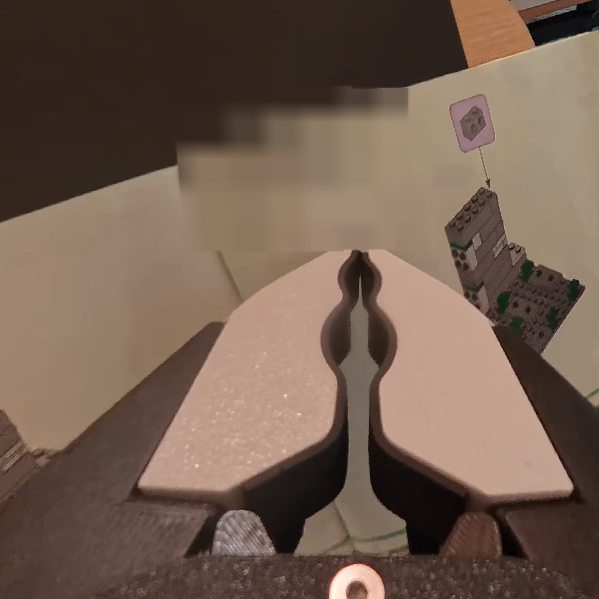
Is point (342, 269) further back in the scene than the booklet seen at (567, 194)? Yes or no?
no
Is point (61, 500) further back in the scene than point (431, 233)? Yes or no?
no
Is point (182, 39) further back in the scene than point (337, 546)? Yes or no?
no
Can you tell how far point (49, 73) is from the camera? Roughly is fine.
Close to 149 mm.
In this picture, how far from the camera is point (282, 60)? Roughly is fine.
About 159 mm.
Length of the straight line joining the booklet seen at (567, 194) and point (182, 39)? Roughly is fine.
Close to 168 mm.
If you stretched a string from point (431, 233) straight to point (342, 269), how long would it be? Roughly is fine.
They're about 74 mm apart.
